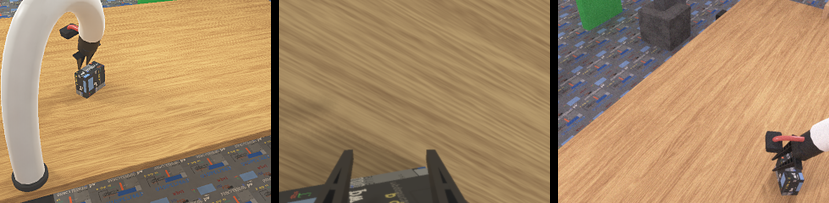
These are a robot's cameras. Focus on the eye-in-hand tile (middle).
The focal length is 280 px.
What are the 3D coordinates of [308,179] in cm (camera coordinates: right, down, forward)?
(-6.9, 5.1, 17.8)

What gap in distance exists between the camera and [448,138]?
20.1 centimetres

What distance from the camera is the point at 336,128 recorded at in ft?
0.597

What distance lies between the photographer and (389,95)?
0.191m

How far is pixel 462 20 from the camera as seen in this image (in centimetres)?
20.4

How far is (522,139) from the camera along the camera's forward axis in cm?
21.5

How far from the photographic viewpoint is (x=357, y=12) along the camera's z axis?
0.608ft

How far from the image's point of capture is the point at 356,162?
0.608 ft

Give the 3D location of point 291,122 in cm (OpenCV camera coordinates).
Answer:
(-7.9, 1.3, 17.5)

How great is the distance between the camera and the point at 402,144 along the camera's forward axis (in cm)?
19.3

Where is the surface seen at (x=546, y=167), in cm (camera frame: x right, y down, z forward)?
(9.6, 4.8, 22.0)

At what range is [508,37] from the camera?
0.696 ft
